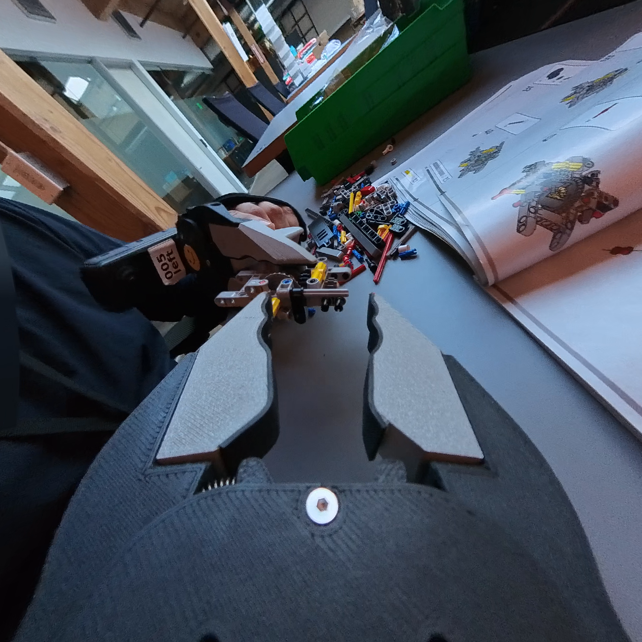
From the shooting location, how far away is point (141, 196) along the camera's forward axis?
0.887 m

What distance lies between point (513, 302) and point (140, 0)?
23.368ft

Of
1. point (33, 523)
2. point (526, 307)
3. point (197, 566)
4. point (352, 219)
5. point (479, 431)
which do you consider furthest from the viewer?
point (352, 219)

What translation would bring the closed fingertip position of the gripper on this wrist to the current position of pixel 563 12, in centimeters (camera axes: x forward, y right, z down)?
(16.7, 28.8, -35.2)

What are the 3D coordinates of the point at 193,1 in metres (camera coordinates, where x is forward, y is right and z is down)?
(3.581, -1.696, -4.252)

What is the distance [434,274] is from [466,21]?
0.502m

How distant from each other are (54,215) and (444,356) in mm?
499

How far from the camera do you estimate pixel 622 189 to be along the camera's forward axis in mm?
127

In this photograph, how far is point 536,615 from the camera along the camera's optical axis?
0.126 feet

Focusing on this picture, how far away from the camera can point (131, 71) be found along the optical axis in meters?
3.847

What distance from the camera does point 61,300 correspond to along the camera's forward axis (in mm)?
289

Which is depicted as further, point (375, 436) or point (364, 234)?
point (364, 234)

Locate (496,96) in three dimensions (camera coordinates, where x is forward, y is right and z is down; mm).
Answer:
(315, 206, -263)

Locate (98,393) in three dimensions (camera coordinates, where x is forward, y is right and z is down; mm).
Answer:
(264, -218, 71)

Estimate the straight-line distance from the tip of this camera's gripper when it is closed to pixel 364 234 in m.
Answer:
0.159

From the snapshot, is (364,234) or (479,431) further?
(364,234)

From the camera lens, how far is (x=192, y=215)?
0.227 m

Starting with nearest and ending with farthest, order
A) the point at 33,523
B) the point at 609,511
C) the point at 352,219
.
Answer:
1. the point at 609,511
2. the point at 33,523
3. the point at 352,219

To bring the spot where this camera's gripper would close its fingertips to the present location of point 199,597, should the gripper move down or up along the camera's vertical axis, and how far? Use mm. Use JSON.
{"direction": "down", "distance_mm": 55}

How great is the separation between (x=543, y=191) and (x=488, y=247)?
0.038 m

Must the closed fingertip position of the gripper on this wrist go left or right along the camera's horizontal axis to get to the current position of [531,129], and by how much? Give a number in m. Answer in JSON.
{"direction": "right", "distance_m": 0.179}

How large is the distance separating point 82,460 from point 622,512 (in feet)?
1.122

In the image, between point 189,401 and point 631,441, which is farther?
point 631,441

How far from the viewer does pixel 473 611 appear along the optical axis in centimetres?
3.9

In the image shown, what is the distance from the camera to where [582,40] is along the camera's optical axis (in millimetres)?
280

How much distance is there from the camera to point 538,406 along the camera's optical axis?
0.404 ft

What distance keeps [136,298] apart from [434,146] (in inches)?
14.60
